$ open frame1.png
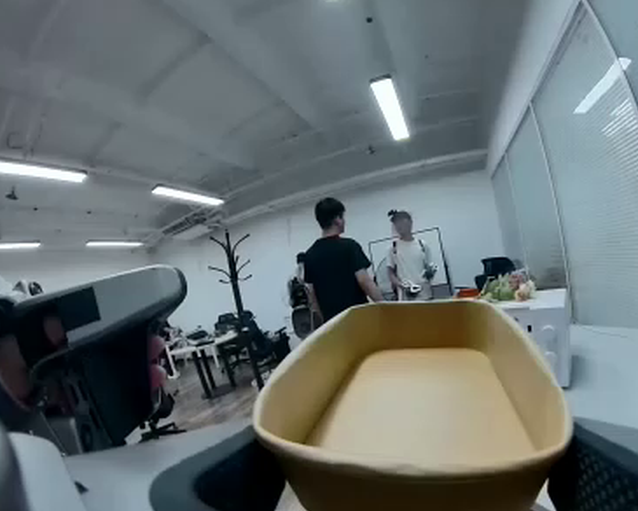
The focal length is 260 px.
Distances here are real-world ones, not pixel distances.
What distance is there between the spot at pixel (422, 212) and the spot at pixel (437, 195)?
Approximately 1.5 feet.
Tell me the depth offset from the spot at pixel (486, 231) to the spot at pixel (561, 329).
Approximately -11.8 feet.
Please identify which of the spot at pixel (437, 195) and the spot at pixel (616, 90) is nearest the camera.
The spot at pixel (616, 90).
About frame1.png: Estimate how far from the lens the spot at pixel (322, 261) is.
Approximately 7.2 feet.
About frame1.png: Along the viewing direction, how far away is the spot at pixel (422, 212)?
Approximately 15.5 feet.
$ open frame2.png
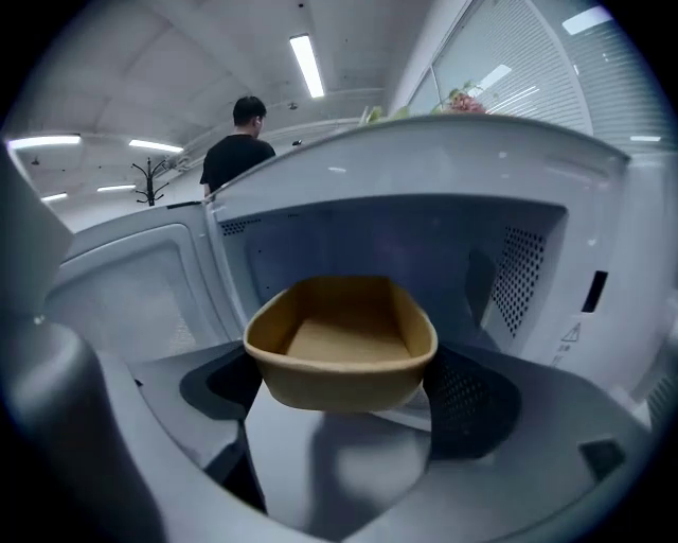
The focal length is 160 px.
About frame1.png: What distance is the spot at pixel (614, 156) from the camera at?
Approximately 2.8 feet.
